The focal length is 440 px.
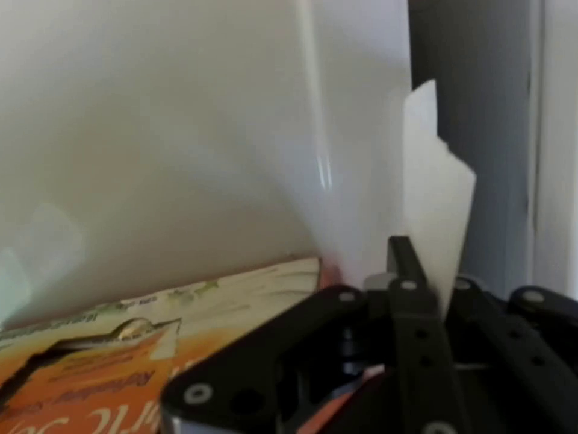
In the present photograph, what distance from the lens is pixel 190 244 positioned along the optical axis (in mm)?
206

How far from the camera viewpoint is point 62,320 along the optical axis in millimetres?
225

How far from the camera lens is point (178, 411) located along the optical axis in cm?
8.2

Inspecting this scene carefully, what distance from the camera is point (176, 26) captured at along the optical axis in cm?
17.2

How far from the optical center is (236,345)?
0.331 ft

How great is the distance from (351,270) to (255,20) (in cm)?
10.9

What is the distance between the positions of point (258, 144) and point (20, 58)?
0.325 ft

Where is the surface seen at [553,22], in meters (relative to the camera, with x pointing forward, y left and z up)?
(0.170, -0.106, 0.078)

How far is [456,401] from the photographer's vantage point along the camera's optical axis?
0.238 feet

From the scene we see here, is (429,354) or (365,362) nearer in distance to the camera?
(429,354)

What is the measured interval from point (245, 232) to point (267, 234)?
0.40 inches

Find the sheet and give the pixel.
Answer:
[438,181]

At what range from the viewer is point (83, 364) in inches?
6.95

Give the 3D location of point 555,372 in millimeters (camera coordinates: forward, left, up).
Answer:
(80, -51, -30)

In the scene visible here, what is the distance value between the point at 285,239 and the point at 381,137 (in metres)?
0.06

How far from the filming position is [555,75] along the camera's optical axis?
0.17 meters

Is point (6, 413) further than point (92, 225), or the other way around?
point (92, 225)

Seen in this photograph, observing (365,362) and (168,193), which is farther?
(168,193)
